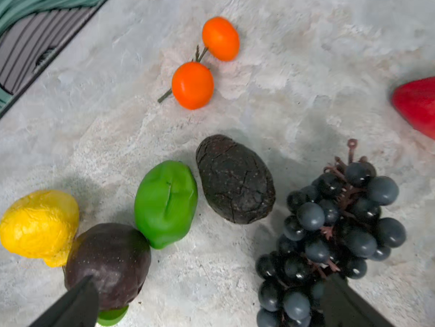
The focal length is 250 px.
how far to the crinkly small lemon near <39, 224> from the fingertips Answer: Roughly 15.5cm
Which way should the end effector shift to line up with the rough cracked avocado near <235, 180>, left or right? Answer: Right
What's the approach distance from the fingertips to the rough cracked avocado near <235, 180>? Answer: Roughly 9.2cm
